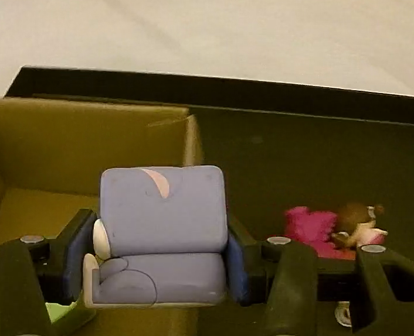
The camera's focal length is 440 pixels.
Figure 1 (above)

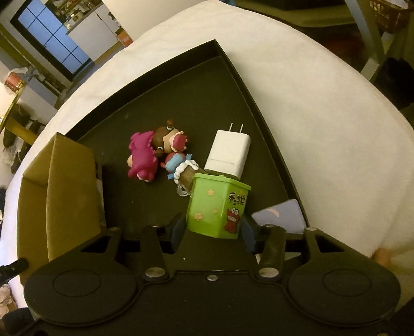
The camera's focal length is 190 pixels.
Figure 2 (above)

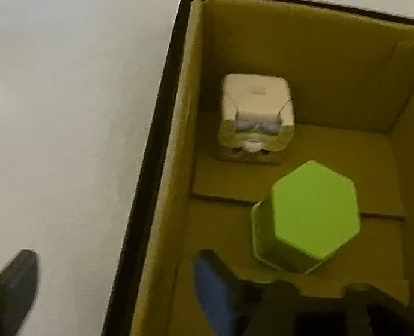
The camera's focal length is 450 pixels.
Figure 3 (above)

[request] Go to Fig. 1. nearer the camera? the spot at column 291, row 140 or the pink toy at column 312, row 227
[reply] pink toy at column 312, row 227
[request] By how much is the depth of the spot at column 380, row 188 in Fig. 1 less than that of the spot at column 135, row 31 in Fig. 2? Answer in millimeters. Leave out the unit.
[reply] 789
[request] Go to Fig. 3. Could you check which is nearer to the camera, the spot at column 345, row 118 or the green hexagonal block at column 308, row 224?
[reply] green hexagonal block at column 308, row 224
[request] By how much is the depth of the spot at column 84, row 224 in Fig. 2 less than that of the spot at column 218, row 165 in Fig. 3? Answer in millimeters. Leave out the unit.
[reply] 101
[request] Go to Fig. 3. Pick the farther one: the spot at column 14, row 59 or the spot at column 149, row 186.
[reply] spot at column 14, row 59
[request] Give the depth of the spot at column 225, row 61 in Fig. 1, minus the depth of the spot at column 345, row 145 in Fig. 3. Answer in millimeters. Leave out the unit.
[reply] 146
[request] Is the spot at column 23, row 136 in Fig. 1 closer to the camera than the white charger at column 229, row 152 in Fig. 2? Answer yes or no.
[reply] No.
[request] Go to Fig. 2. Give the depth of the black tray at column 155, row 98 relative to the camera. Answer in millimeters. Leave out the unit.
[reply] 290
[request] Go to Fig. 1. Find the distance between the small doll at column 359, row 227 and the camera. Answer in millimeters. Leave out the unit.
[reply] 297
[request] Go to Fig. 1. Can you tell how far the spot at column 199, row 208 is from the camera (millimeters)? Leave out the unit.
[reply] 119
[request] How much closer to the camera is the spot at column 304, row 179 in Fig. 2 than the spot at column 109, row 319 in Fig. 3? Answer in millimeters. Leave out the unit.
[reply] 53
